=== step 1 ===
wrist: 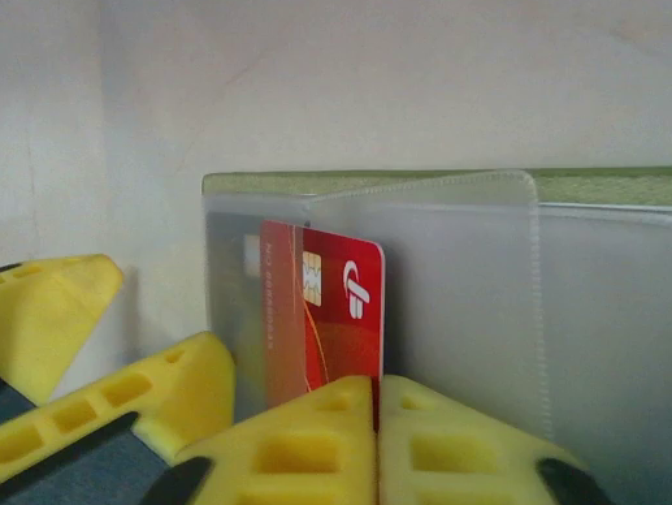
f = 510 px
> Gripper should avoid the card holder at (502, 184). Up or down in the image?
Down
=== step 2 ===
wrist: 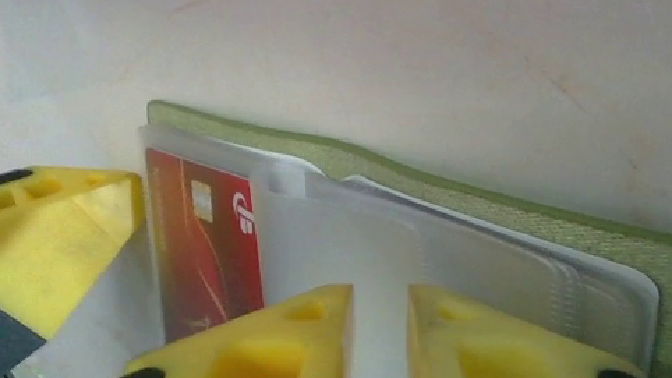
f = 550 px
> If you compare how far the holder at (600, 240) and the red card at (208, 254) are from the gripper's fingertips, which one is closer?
The holder
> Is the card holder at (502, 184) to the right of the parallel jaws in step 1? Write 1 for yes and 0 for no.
1
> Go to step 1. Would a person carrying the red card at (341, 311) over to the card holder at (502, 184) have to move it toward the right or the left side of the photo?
Right
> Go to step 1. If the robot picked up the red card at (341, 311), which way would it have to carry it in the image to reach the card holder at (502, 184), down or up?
Up
